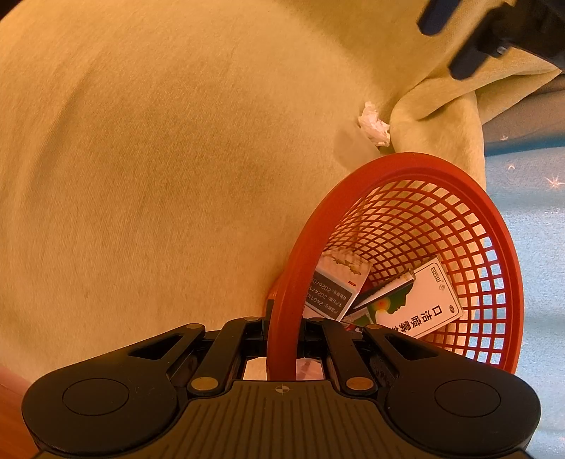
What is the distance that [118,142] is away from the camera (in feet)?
0.630

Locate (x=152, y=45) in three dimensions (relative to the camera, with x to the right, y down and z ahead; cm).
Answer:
(-14.4, -21.9, 19.7)

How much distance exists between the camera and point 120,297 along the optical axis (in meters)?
0.196

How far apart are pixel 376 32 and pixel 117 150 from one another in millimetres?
451

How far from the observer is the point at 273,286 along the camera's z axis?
289 mm

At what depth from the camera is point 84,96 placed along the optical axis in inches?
6.49

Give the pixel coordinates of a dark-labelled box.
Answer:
(335, 286)

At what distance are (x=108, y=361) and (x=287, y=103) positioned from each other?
1.085ft

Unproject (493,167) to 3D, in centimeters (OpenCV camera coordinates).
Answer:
(40.7, -13.9, 34.7)

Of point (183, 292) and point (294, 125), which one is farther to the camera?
point (294, 125)

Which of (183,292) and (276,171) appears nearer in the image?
(183,292)

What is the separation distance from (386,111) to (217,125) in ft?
1.171

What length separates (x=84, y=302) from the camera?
17.6 cm

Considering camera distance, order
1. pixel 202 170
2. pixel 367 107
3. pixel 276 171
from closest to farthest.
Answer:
pixel 202 170 → pixel 276 171 → pixel 367 107

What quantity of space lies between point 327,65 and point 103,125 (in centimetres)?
34.9

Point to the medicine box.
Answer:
(424, 304)

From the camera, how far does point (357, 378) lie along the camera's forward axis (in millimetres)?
57

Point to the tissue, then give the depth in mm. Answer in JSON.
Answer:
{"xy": [374, 129], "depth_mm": 400}

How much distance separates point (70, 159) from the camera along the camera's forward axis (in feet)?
0.545

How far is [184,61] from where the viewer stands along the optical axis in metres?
0.221
